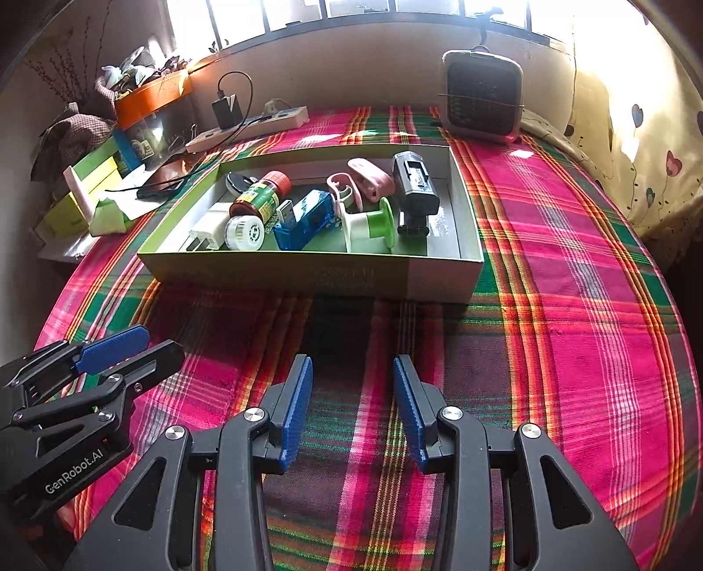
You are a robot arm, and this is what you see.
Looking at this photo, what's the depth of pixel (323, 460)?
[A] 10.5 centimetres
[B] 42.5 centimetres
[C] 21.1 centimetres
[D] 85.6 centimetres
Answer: [A] 10.5 centimetres
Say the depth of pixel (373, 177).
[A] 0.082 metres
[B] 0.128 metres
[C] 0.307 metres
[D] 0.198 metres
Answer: [D] 0.198 metres
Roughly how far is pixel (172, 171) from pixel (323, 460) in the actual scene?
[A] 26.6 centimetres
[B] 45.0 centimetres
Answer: [B] 45.0 centimetres
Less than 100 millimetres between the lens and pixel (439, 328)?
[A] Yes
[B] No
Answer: [B] No
